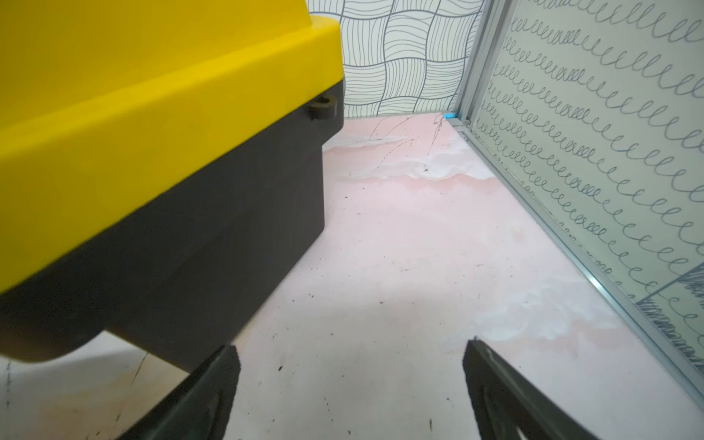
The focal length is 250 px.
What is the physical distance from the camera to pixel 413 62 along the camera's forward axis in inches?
15.70

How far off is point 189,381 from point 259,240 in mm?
82

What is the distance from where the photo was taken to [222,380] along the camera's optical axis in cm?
8.7

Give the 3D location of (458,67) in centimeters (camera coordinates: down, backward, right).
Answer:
(-23.4, -41.8, 18.7)

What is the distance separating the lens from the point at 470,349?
90 millimetres

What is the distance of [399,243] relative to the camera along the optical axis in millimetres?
234

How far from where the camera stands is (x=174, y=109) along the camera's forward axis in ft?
0.246

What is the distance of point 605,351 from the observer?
17.2cm

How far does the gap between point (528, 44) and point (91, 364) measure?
0.552 m

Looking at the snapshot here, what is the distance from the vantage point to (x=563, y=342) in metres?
0.176

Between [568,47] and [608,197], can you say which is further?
[568,47]

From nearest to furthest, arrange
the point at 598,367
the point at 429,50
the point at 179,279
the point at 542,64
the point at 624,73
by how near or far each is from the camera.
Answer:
1. the point at 179,279
2. the point at 598,367
3. the point at 624,73
4. the point at 542,64
5. the point at 429,50

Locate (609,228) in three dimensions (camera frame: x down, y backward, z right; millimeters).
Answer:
(13, -262, 278)

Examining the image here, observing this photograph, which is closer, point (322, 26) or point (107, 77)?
point (107, 77)

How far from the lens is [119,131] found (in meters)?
0.065

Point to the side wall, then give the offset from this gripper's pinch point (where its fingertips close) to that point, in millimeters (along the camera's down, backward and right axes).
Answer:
[609, 114], offset (-146, -157, 268)

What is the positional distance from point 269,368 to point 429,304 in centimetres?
12.4

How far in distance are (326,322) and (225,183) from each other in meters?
0.126
